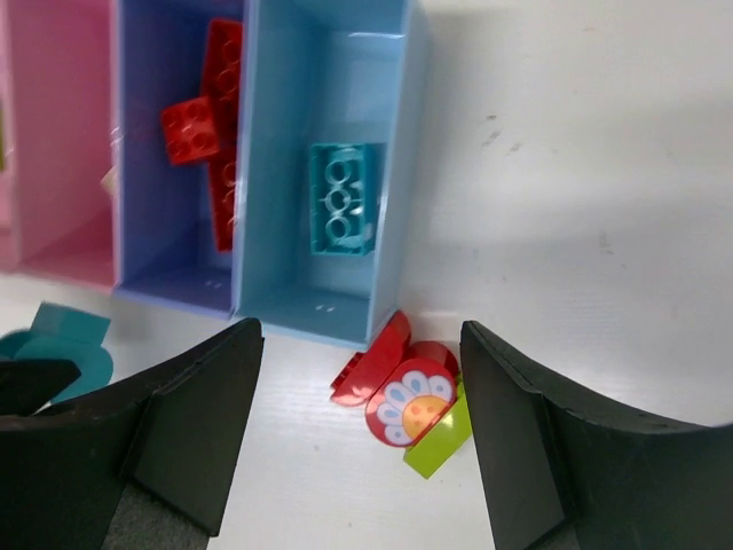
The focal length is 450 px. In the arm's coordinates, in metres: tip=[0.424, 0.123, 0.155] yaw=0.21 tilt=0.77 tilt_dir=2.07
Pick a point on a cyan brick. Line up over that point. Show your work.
Cyan brick: at (344, 197)
Spot straight below the gripper: (427, 272)
Offset right in the picture ≈ -0.046 m
Offset up in the picture ≈ 0.045 m
Picture right, in the arm's axes = (cos(yaw), sin(yaw)) = (cos(0.21), sin(0.21)) = (0.978, 0.208)
Picture up, in the arm's axes = (-sin(yaw), cos(yaw)) = (-0.208, 0.978)
Move = offset right × picture right + offset up × picture up = -0.046 × (0.978, 0.208) + 0.045 × (-0.208, 0.978) = (-0.054, 0.034) m
New position = tip + move = (0.424, 0.123) + (-0.054, 0.034) = (0.370, 0.157) m
Distance to move = √((-0.054)² + 0.034²) = 0.064 m
Lined up to begin with (within 0.02 m)? 0.064 ≥ 0.02, so no
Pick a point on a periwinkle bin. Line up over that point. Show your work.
Periwinkle bin: at (132, 172)
Spot straight below the gripper: (427, 272)
Offset right in the picture ≈ -0.149 m
Offset up in the picture ≈ 0.058 m
Picture right, in the arm's axes = (cos(yaw), sin(yaw)) = (cos(0.21), sin(0.21)) = (0.978, 0.208)
Picture up, in the arm's axes = (-sin(yaw), cos(yaw)) = (-0.208, 0.978)
Move = offset right × picture right + offset up × picture up = -0.149 × (0.978, 0.208) + 0.058 × (-0.208, 0.978) = (-0.158, 0.026) m
New position = tip + move = (0.424, 0.123) + (-0.158, 0.026) = (0.266, 0.149) m
Distance to move = √((-0.158)² + 0.026²) = 0.160 m
Lined up to begin with (within 0.02 m)? 0.160 ≥ 0.02, so no
